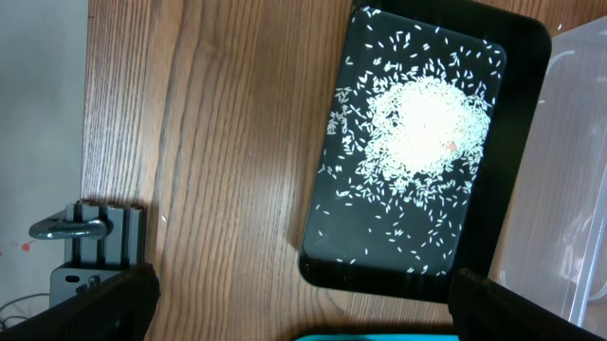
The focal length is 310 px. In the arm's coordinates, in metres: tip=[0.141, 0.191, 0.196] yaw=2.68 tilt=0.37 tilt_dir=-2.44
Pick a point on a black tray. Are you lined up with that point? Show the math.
Black tray: pixel (355, 260)
Spot straight below the gripper: (271, 180)
Gap right in the image ≈ 0.085 m
Gap up in the image ≈ -0.083 m
Image right, in the arm's axes = (cos(yaw), sin(yaw)) = (cos(2.68), sin(2.68)) = (-0.895, 0.445)
Image up, in the arm's axes = (-sin(yaw), cos(yaw)) = (-0.445, -0.895)
Move = gap right × image right + gap up × image up = 0.085 × (-0.895, 0.445) + (-0.083) × (-0.445, -0.895) = (-0.039, 0.112) m
Goal = tip + move = (0.141, 0.191) + (-0.039, 0.112) = (0.102, 0.303) m
Distance to move = √((-0.039)² + 0.112²) = 0.119 m
Lined up (within 0.02 m)? 0.119 ≥ 0.02, so no
